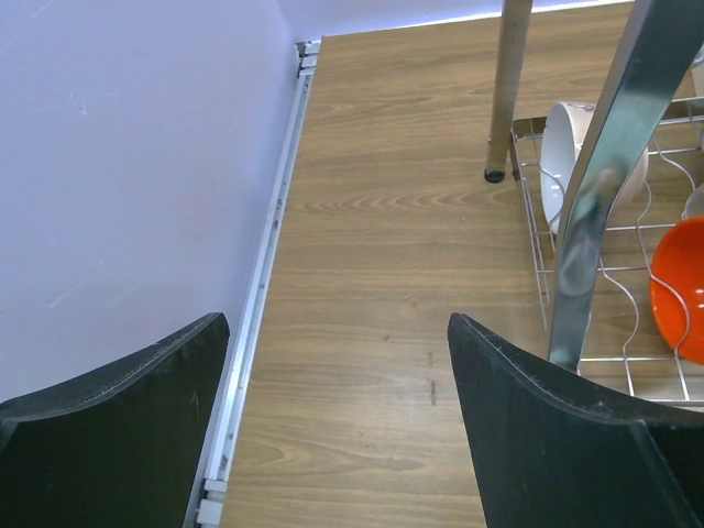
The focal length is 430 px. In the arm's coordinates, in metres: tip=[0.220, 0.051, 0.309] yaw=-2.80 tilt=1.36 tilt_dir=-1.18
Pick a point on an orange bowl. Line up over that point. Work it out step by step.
Orange bowl: pixel (678, 259)
Spot straight below the gripper: (414, 429)
Error right in the picture ≈ 0.235 m
Error up in the picture ≈ 0.120 m
Picture right, in the arm's axes = (cos(yaw), sin(yaw)) = (cos(-2.80), sin(-2.80)) = (-0.942, -0.335)
Picture up, in the arm's axes = (-sin(yaw), cos(yaw)) = (0.335, -0.942)
Move = error right × picture right + error up × picture up = 0.235 × (-0.942, -0.335) + 0.120 × (0.335, -0.942) = (-0.181, -0.192) m
New position = tip + move = (0.220, 0.051) + (-0.181, -0.192) = (0.039, -0.141) m
Length of the move = √((-0.181)² + (-0.192)²) = 0.264 m
Lined up before moving (within 0.02 m)? 0.264 ≥ 0.02, so no
